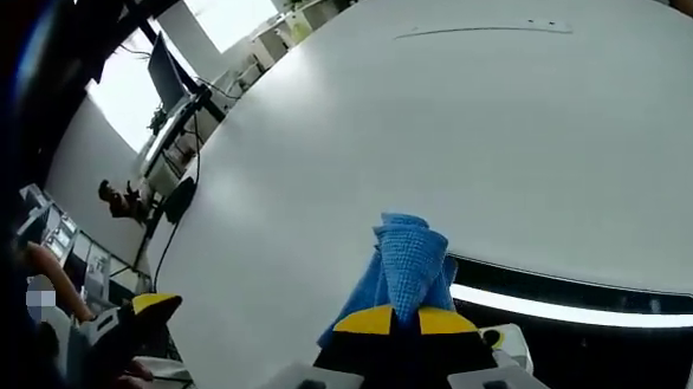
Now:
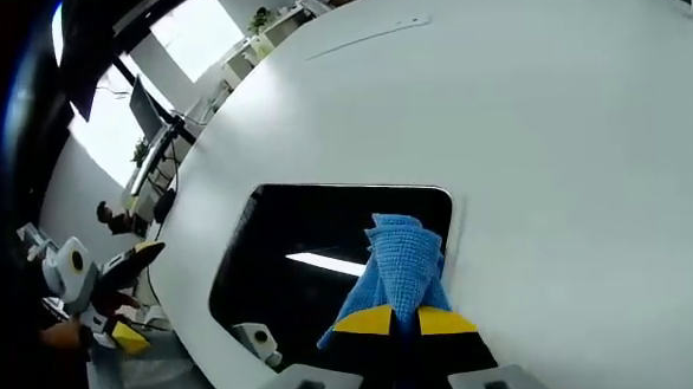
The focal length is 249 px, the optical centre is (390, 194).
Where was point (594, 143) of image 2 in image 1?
out of view
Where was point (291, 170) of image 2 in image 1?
[473, 229]
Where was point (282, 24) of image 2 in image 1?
[319, 3]
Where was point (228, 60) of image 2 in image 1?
[260, 35]
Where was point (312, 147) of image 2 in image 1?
[504, 190]
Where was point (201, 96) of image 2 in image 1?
[228, 68]
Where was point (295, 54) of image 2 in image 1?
[369, 29]
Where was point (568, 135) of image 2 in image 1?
out of view
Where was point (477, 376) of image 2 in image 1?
on the gripper
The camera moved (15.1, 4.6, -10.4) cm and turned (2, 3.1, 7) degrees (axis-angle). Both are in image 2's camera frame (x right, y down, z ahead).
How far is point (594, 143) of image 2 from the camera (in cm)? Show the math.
Same point in image 1: out of view, so can't triangulate
Estimated depth ≈ 13.5 cm
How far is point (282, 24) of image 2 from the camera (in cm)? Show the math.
Same point in image 1: (319, 3)
Lens distortion: too large to triangulate
Estimated depth ≈ 295.0 cm
